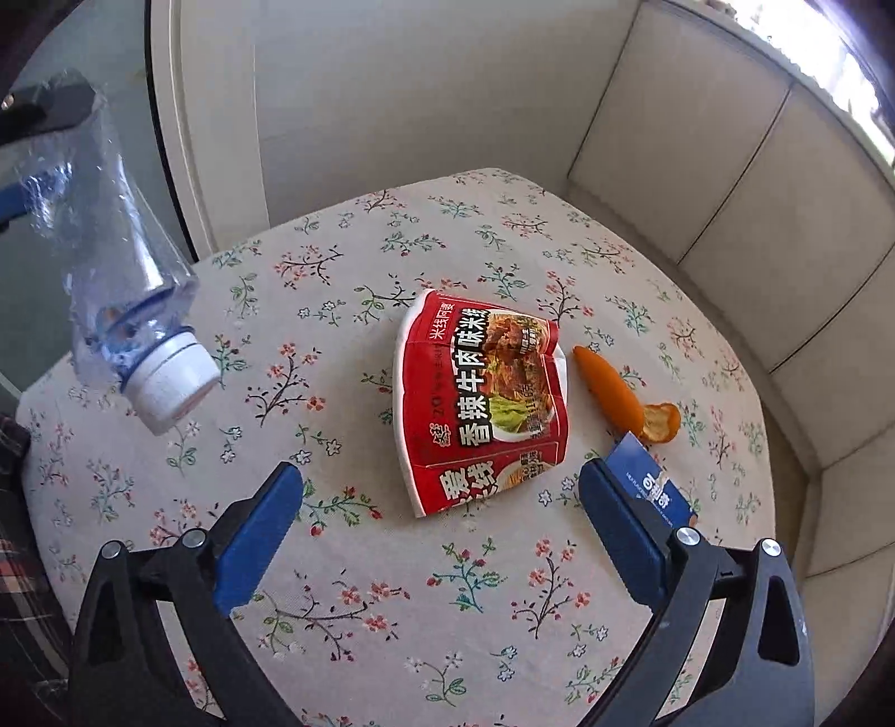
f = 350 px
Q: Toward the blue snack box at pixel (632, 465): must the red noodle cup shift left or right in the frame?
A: Right
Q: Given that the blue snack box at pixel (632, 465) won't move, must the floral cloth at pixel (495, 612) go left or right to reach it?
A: Right
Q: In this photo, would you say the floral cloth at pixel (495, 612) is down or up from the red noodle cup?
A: Down
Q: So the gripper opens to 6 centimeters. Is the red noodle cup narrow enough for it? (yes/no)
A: No
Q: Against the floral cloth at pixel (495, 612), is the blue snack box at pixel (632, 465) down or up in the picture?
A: Up
